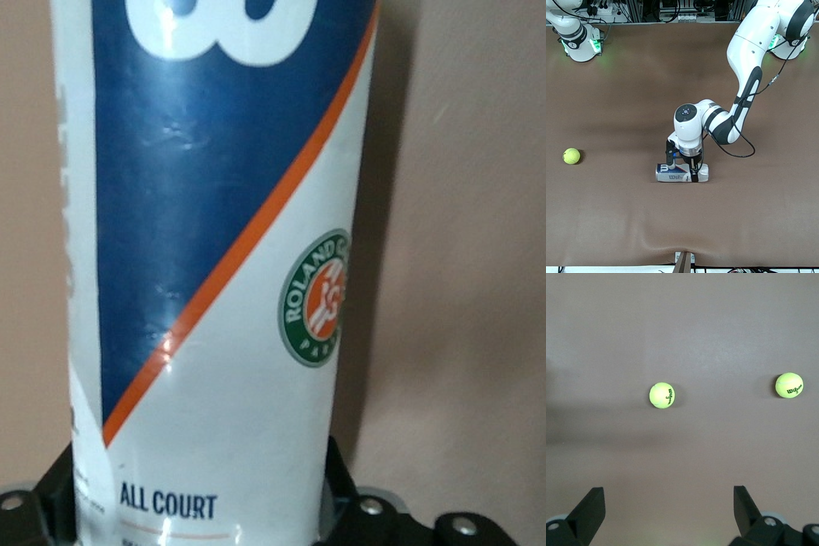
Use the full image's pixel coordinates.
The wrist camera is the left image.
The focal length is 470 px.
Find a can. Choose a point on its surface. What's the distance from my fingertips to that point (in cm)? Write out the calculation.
Where the fingertips would meet: at (204, 472), depth ≈ 16.4 cm
Can: at (206, 242), depth ≈ 8.9 cm
Forward = object depth − fingertip depth = 8.9 − 16.4 = -7.5 cm
Right of the fingertips ≈ 0.5 cm
Down from the fingertips ≈ -7.2 cm
Distance = √(forward² + right² + down²) = √((-7.5)² + 0.5² + (-7.2)²) = 10.4 cm
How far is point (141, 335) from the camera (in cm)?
9.5
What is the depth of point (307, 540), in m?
0.12
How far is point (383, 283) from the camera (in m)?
0.15
